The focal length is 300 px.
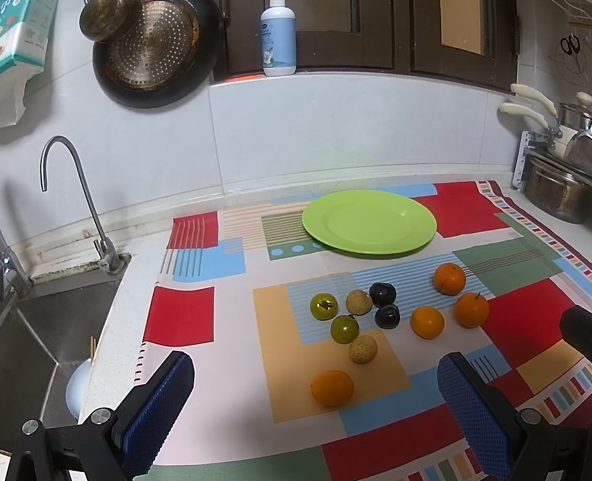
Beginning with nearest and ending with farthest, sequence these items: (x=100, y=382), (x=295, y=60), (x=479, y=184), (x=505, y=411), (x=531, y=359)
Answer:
(x=505, y=411), (x=531, y=359), (x=100, y=382), (x=295, y=60), (x=479, y=184)

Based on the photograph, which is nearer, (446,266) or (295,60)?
(446,266)

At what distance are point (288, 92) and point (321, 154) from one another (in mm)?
134

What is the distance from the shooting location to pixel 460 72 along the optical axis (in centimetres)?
53.9

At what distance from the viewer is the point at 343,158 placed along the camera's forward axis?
21.63 inches

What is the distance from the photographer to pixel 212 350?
0.931 ft

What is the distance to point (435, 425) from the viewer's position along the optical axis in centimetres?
19.0

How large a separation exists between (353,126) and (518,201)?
0.438 meters

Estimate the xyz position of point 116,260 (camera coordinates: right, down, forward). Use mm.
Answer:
(-318, 27, 455)

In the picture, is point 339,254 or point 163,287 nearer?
point 163,287

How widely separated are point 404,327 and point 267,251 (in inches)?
8.95

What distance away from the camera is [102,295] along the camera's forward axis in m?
0.404

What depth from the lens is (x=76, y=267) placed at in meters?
0.468

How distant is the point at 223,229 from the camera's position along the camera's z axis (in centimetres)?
50.5

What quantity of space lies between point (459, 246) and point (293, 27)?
0.461 meters

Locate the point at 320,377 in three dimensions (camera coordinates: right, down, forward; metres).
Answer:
(0.019, 0.111, 0.223)

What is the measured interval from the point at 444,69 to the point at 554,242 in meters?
0.443

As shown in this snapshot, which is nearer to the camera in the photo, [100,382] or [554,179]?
[100,382]

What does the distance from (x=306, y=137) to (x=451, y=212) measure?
30.6cm

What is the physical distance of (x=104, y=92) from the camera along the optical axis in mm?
390

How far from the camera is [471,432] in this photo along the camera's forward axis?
0.214ft

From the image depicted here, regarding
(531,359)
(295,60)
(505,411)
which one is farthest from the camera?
(295,60)

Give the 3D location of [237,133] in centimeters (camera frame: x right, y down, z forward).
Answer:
(-10.3, -18.7, 48.9)
